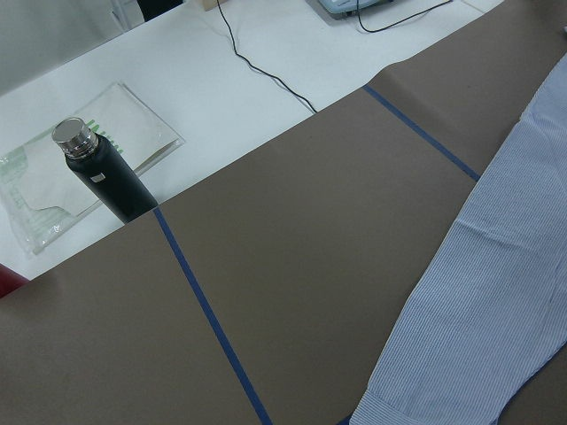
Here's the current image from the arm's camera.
> closer to camera: the surface at (163,331) or the surface at (178,48)?
The surface at (163,331)
> Along the viewing direction, how far away is the surface at (267,381)? Report lengths in centimeters. Don't use digits.
Forty-eight centimetres
> the depth at the surface at (364,328)? Report lengths in centimeters. Don't use digits.
Forty-nine centimetres
> Of the surface at (361,13) and the surface at (275,278), which sits deeper in the scene?
The surface at (361,13)
> Q: distance between the surface at (174,71) and the surface at (361,13)? Report lengths in centimeters. Don't use digits.
Forty-six centimetres
> Range to the surface at (174,71)? Report lengths in centimeters. Don't use digits.
Ninety-eight centimetres
> Tell me the distance between the surface at (267,381) and the surface at (178,48). Report lengths in centimeters. Don't use digits.
Eighty-five centimetres
> Estimate how far the surface at (364,328) lies from the surface at (163,331) in the physical scene. Report lengths in centimeters. Don't use digits.
Twenty-five centimetres
